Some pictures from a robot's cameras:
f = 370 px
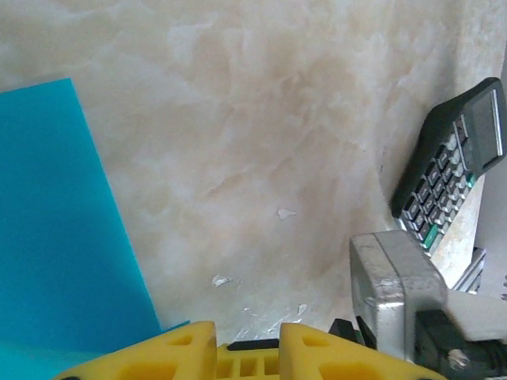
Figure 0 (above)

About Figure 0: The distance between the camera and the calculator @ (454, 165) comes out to 33 centimetres.
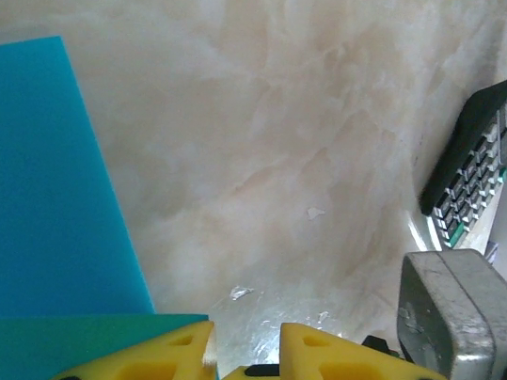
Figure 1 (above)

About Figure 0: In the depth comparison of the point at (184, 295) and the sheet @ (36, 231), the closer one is the sheet @ (36, 231).
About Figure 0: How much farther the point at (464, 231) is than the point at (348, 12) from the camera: 28 centimetres.
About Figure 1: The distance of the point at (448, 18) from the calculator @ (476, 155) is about 10 centimetres.
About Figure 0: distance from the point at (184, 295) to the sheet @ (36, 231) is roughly 7 centimetres
